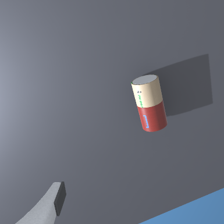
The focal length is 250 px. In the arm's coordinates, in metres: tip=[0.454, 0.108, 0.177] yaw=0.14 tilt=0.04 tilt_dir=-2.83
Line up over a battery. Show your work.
Battery: pixel (149, 102)
Spot straight below the gripper: (148, 104)
Gap right in the picture: about 0.001 m
Gap up in the picture: about 0.002 m
Picture right, in the arm's axes = (cos(yaw), sin(yaw)) = (cos(0.14), sin(0.14)) = (0.990, 0.140)
Picture up, in the arm's axes = (-sin(yaw), cos(yaw)) = (-0.140, 0.990)
Move = gap right * picture right + gap up * picture up = 0.001 * (0.990, 0.140) + 0.002 * (-0.140, 0.990) = (0.001, 0.002) m
New position = tip + move = (0.454, 0.108) + (0.001, 0.002) = (0.455, 0.110) m
Distance to move = sqrt(0.001^2 + 0.002^2) = 0.002 m
Lined up to begin with (within 0.02 m)? 0.002 < 0.02, so yes
